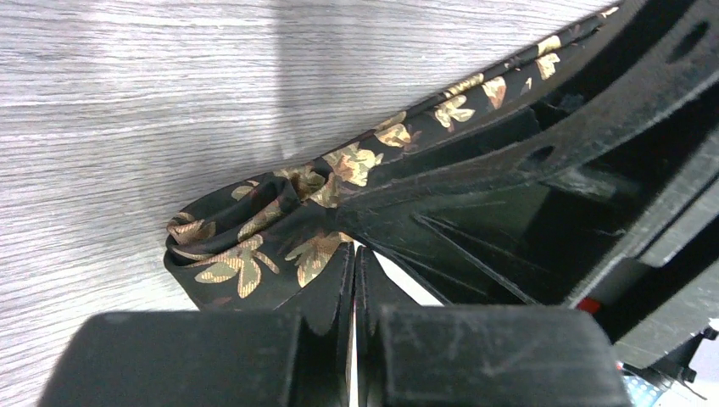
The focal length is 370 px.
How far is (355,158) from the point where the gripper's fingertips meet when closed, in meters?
0.055

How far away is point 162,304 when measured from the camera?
0.537ft

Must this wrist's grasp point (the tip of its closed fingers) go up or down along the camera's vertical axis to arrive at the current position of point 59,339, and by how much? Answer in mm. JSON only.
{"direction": "down", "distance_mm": 35}

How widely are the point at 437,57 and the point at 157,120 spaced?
0.154 meters

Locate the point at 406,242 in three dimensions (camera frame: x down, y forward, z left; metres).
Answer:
(0.013, 0.129, -0.017)

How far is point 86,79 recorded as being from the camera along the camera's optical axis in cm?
12.2

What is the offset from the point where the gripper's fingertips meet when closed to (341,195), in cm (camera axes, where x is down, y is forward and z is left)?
(-2.3, 2.8, 0.6)

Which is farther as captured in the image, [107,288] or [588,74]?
[107,288]

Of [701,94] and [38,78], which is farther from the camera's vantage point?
[38,78]

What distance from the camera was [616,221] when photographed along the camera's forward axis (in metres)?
0.080

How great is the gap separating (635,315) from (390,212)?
7.2 centimetres

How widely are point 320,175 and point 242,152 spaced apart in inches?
1.42

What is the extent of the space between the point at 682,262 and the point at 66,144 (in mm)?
181

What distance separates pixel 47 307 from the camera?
0.137 m

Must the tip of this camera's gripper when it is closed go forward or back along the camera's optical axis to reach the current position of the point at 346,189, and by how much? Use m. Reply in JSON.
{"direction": "forward", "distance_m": 0.031}

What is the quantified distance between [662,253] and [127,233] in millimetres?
171

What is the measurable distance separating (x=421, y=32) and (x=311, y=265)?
14.2 cm

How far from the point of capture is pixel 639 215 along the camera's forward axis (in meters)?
0.074

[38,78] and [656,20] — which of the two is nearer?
[656,20]

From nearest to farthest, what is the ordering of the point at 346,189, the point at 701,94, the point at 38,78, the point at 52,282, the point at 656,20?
the point at 701,94, the point at 656,20, the point at 38,78, the point at 52,282, the point at 346,189

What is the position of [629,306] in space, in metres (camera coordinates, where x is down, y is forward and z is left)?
(0.026, 0.093, -0.070)

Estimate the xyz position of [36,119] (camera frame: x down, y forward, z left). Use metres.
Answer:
(-0.028, 0.118, 0.105)

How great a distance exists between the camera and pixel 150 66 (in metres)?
0.132

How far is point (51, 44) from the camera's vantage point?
0.376ft

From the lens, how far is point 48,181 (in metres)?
0.125

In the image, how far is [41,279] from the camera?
133 mm

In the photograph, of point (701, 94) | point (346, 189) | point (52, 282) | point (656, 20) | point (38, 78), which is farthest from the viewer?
point (346, 189)
